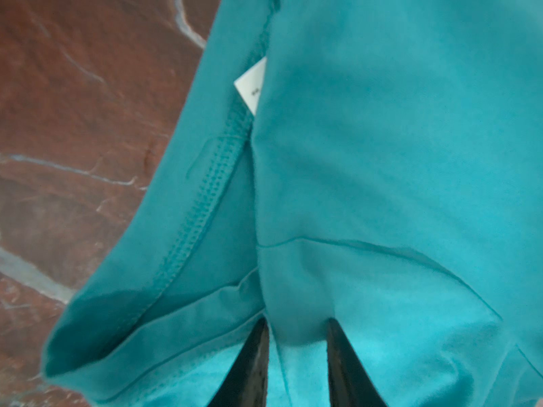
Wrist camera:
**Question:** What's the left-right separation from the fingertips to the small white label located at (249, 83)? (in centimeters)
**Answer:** Roughly 1.3 centimeters left for the small white label located at (249, 83).

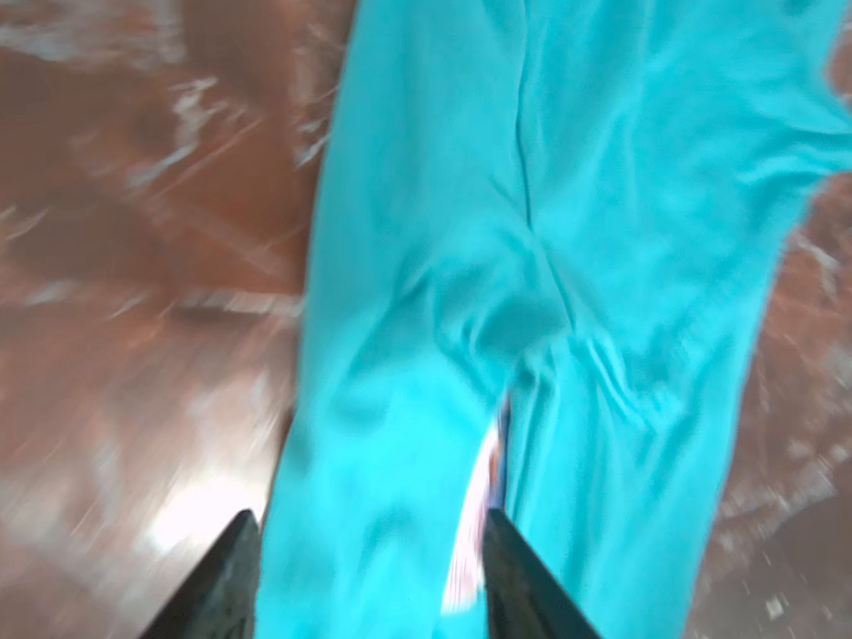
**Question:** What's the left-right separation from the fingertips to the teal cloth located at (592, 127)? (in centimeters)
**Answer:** Roughly 8.0 centimeters right for the teal cloth located at (592, 127).

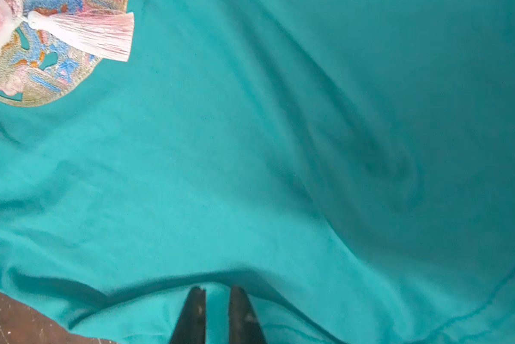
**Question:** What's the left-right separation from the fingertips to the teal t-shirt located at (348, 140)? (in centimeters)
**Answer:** Roughly 6.2 centimeters right for the teal t-shirt located at (348, 140).

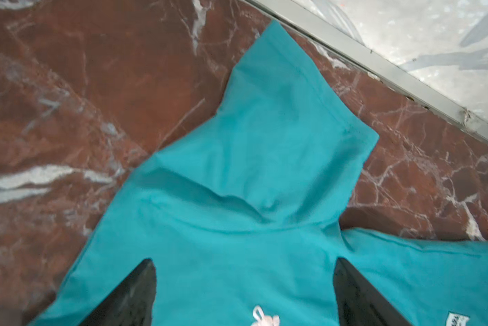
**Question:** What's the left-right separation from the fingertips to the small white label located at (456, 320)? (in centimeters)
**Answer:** Roughly 24.4 centimeters right for the small white label located at (456, 320).

